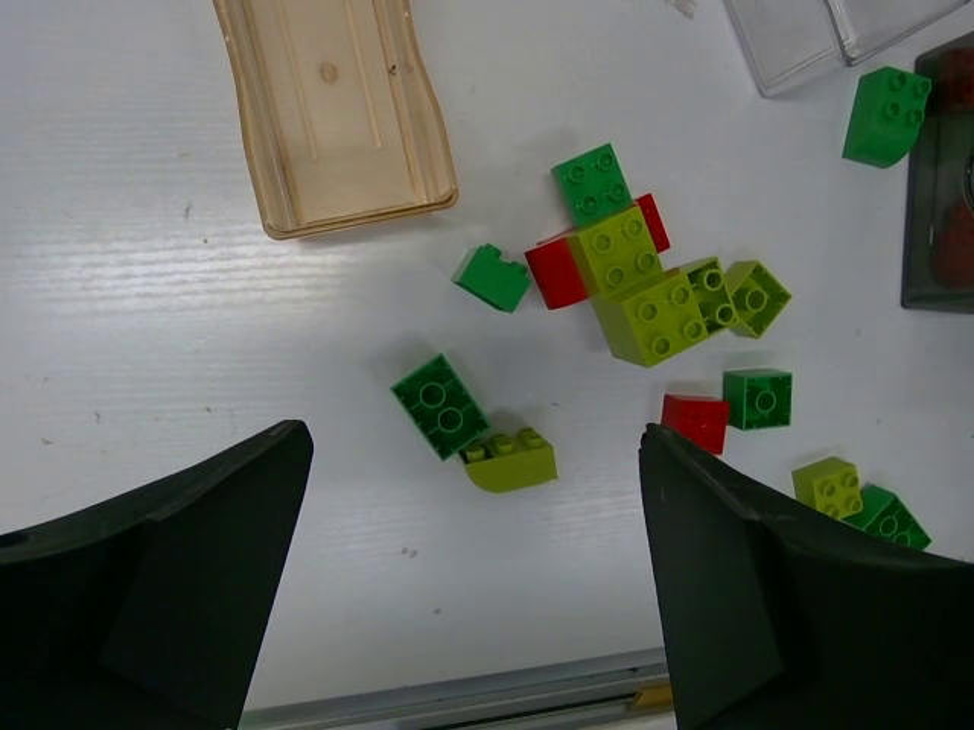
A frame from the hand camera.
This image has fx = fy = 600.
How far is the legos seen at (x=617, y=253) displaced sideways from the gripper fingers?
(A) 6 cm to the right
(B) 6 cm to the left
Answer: A
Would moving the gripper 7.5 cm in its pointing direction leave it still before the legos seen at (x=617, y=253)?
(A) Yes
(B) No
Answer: A
